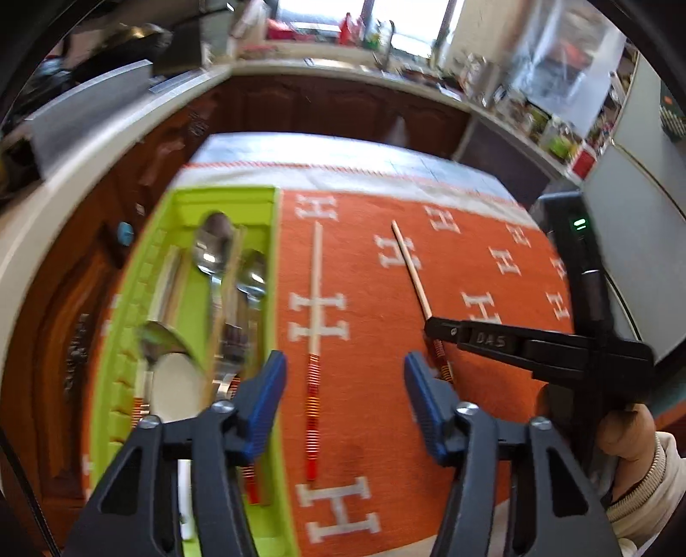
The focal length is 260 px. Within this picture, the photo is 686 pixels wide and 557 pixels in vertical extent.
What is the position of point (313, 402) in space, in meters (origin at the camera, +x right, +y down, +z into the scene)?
(-0.019, 0.077, 0.170)

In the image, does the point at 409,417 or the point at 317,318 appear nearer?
the point at 409,417

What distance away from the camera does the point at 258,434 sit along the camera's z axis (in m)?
0.073

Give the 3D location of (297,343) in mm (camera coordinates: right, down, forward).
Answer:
(-34, 40, 195)

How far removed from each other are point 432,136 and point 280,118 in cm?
71.1

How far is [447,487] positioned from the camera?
0.466 ft

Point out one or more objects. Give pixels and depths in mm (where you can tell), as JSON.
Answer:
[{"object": "cream sleeve", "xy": [658, 495]}, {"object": "green tray", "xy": [227, 198], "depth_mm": 235}, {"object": "orange cloth", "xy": [471, 257], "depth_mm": 304}]

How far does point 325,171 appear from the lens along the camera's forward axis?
35.9cm

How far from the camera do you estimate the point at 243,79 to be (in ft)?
2.396

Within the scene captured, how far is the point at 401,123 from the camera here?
98.9 cm

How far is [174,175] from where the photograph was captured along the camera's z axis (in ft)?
1.569

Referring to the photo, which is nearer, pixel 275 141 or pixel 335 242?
pixel 335 242

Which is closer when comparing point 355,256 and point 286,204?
point 355,256

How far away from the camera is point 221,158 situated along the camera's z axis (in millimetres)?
353

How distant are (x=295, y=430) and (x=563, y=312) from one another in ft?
1.257

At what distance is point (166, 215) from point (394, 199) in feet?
0.936

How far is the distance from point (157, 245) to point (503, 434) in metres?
0.265

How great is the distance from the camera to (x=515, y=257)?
0.333m
